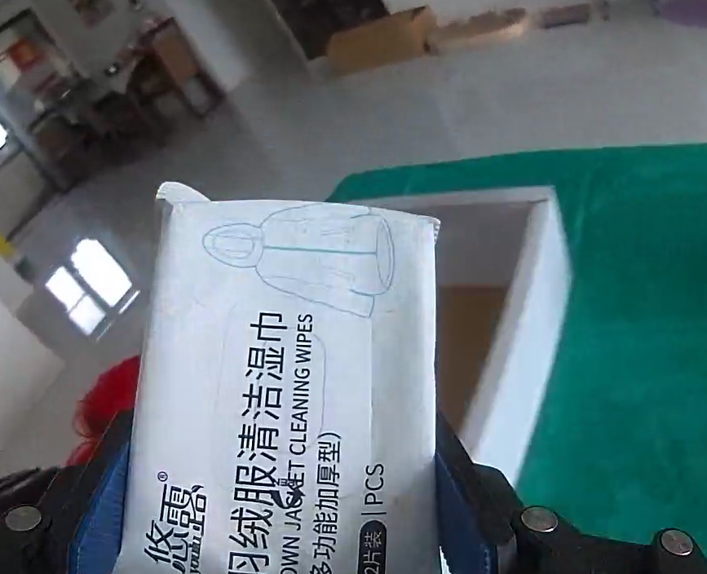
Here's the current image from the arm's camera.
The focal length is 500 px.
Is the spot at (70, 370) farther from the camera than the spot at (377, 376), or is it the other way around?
That's the spot at (70, 370).
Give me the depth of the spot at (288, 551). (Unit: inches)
The spot at (288, 551) sits about 3.4 inches away.
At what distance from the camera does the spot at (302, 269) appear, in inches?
It's about 4.5 inches away.
